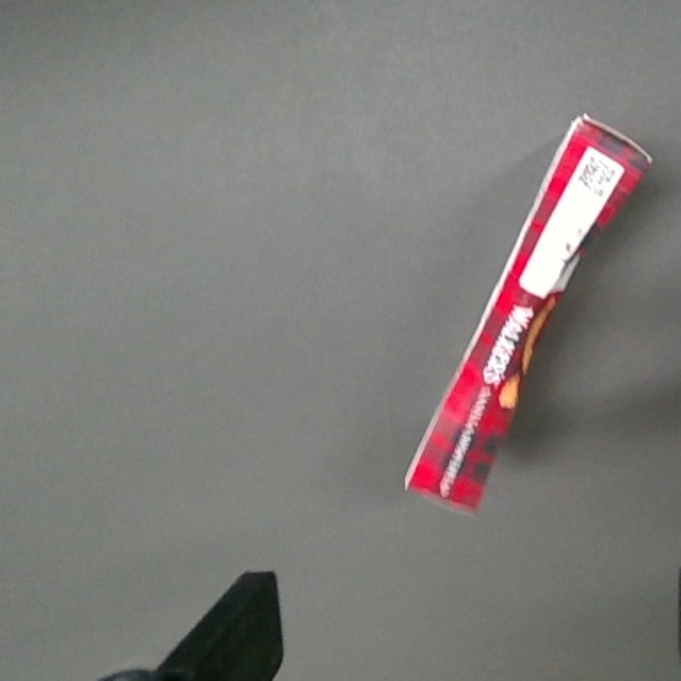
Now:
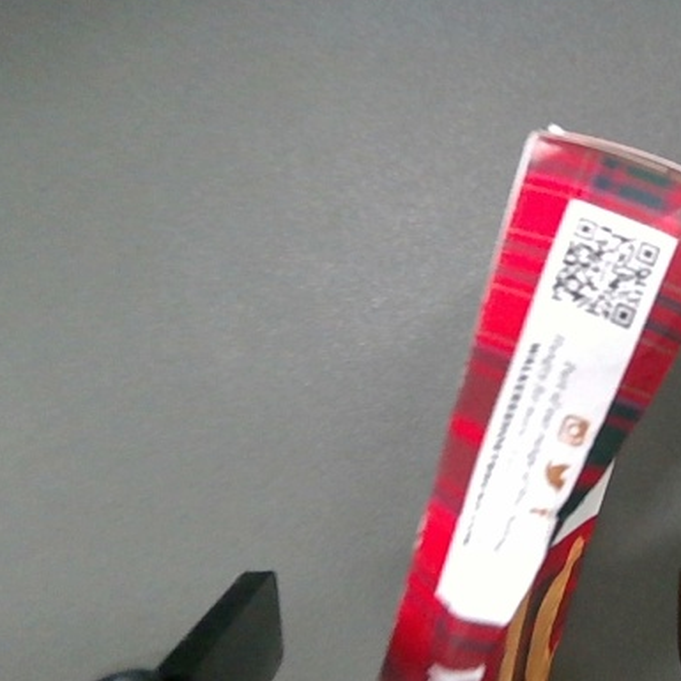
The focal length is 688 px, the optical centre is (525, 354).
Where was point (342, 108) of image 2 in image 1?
[457, 50]
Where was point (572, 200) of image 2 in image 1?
[588, 147]
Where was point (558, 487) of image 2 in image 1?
[569, 251]
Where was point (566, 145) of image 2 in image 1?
[591, 125]
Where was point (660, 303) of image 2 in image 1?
[615, 191]
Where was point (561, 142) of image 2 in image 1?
[589, 123]
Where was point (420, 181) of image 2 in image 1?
[495, 99]
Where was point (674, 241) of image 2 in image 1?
[623, 169]
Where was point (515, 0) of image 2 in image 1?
[562, 6]
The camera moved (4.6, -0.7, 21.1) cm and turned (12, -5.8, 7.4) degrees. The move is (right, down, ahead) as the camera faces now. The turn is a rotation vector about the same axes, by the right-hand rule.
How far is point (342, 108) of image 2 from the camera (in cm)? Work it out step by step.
Match in image 1: (457, 50)
Lens distortion: small
With the camera's turn undone = (457, 50) rotated by (-12, 5.8, -7.4) degrees = (502, 217)
Shift in x = 502 − 342 = 160 px
Pixels from centre = 502 − 525 = -23 px
Depth = (focal length × move right − pixels from centre × move ahead) / shift = (688 × 4.6 − (-23) × 21.1) / 160 = (3164.8 − (-485.3)) / 160 = 3650.1 / 160 = 22.8 cm
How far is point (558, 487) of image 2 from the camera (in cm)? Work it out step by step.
Match in image 1: (569, 251)
Lens distortion: small
With the camera's turn undone = (569, 251) rotated by (-12, 5.8, -7.4) degrees = (634, 386)
Shift in y = 386 − 487 = -101 px
Pixels from centre = 386 − 354 = 32 px
Depth = (focal length × move down − pixels from centre × move ahead) / shift = (688 × (-0.7) − 32 × 21.1) / (-101) = (-481.6 − 675.2) / (-101) = -1156.8 / (-101) = 11.5 cm
